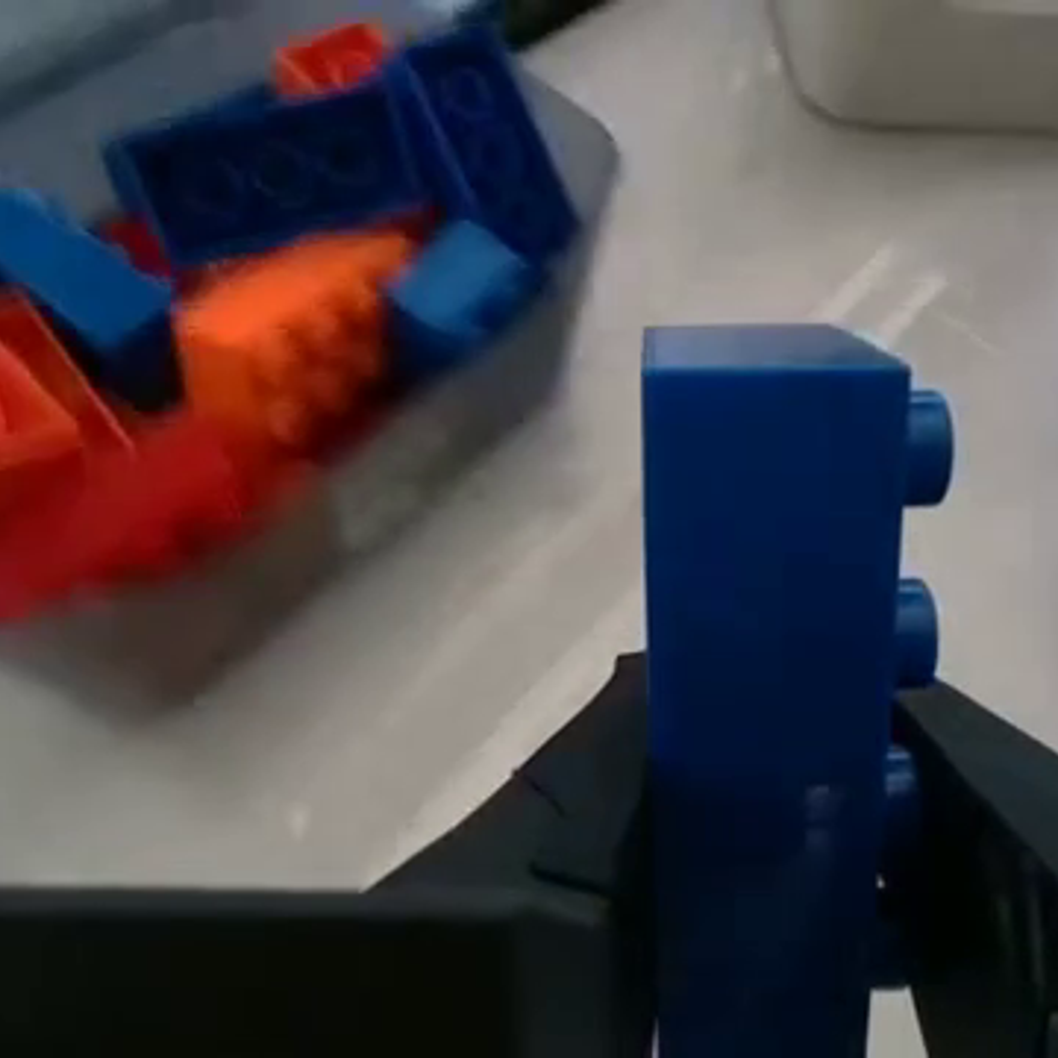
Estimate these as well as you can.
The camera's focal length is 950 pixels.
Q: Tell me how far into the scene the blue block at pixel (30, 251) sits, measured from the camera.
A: Approximately 22.5 centimeters.
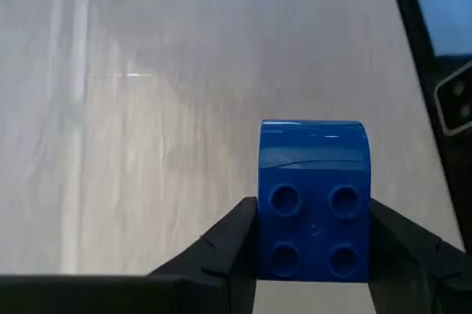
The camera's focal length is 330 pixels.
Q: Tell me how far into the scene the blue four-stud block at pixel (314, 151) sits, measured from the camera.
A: Approximately 8.8 centimeters.
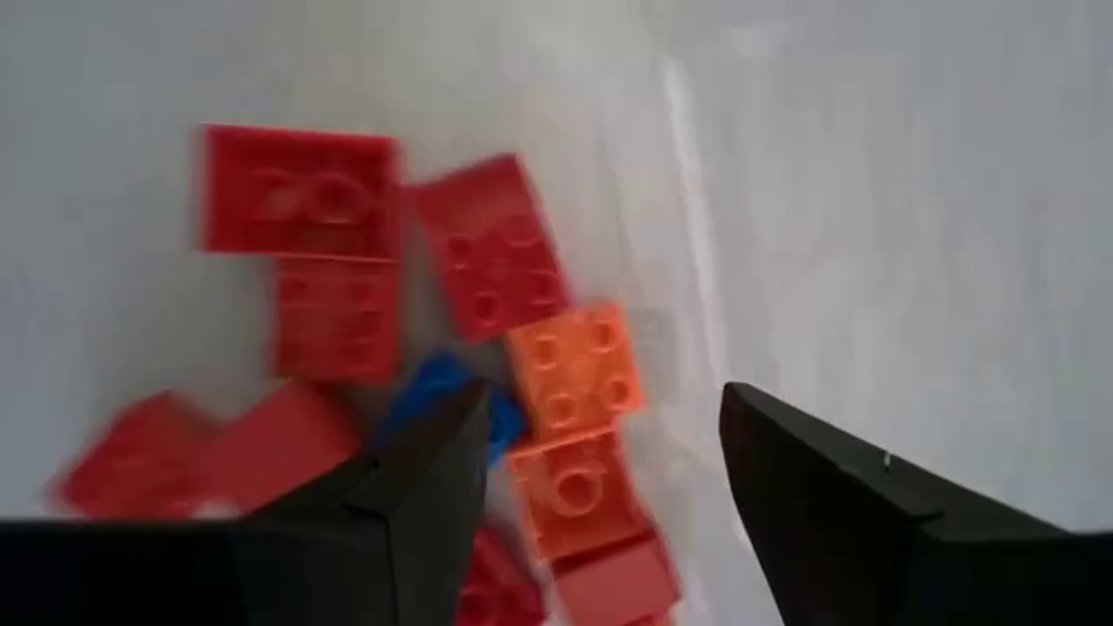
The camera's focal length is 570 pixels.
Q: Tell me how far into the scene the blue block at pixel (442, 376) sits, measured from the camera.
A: Approximately 15.4 centimeters.
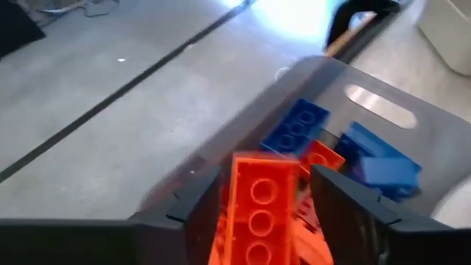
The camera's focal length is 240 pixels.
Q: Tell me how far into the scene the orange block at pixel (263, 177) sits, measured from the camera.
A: Approximately 9.8 centimeters.
